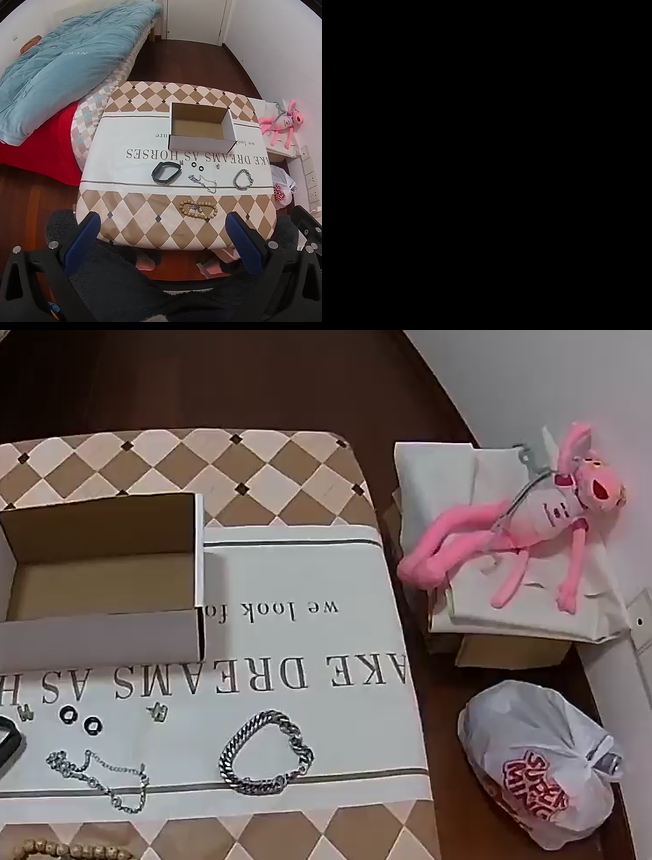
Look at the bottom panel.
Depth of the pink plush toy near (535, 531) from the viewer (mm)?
approx. 906 millimeters
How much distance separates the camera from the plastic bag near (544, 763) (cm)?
approx. 72.4 centimeters
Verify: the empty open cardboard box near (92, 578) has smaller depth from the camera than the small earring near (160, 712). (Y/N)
N
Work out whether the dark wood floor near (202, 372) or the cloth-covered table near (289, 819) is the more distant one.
the dark wood floor
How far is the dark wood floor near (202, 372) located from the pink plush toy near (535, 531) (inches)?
approx. 42.7 inches
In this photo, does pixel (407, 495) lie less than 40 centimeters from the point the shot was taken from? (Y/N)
N
